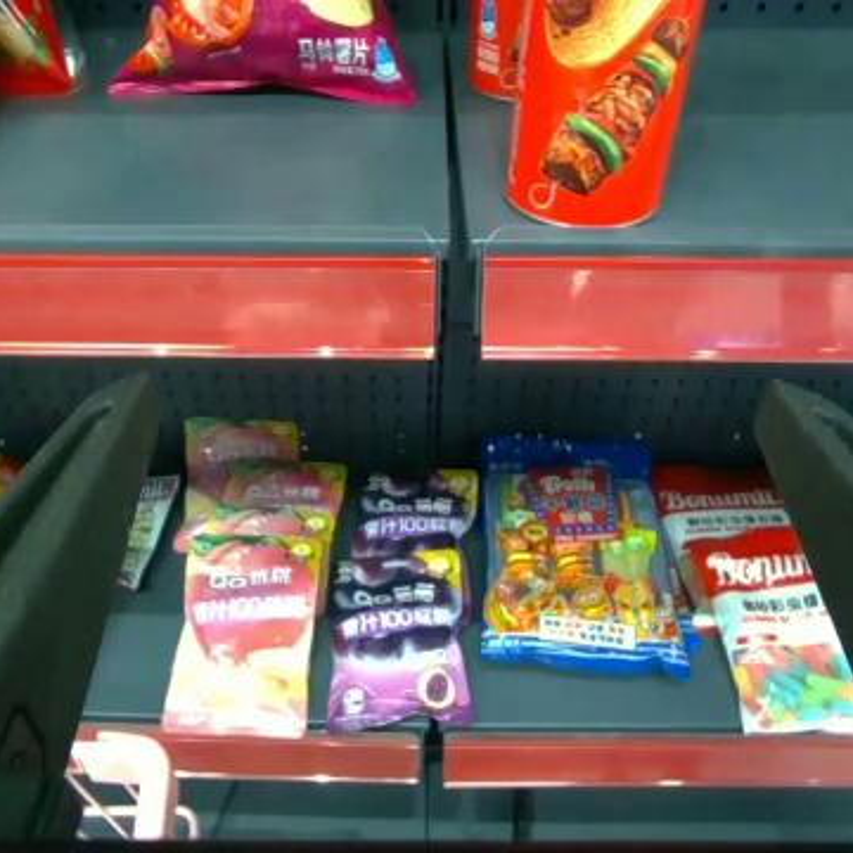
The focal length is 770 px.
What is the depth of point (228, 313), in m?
0.305
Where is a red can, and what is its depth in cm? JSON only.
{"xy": [607, 46], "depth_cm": 26.3}
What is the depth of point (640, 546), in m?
0.663
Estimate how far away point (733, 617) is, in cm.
61.5
